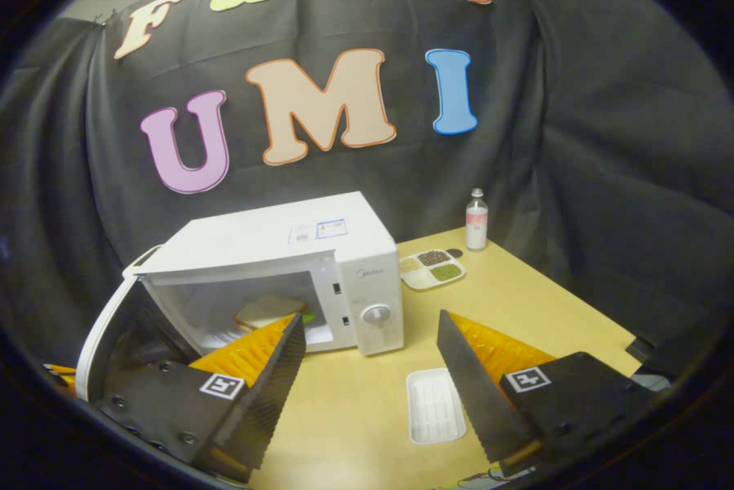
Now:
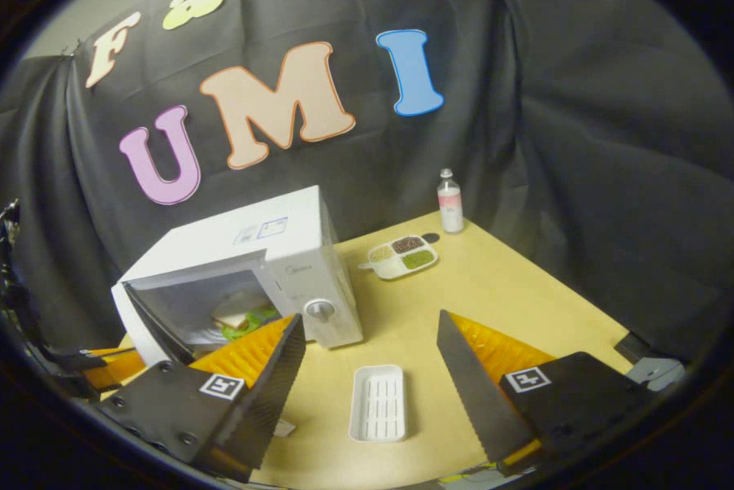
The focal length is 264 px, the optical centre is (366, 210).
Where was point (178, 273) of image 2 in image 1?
[219, 268]
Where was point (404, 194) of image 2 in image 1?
[429, 209]
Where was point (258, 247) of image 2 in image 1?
[323, 247]
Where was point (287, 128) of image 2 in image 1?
[330, 130]
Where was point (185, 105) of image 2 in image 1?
[225, 91]
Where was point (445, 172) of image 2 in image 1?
[476, 192]
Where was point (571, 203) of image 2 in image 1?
[579, 230]
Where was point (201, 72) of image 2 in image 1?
[248, 60]
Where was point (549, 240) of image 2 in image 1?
[553, 264]
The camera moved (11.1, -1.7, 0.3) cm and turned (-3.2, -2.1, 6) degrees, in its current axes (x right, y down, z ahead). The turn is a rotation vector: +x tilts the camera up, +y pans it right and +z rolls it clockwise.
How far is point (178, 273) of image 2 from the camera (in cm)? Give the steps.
Match in image 1: (219, 268)
Lens distortion: too large to triangulate
Depth ≈ 31.5 cm
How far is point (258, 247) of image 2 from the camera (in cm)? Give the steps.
Match in image 1: (323, 247)
Lens distortion: too large to triangulate
Depth ≈ 33.9 cm
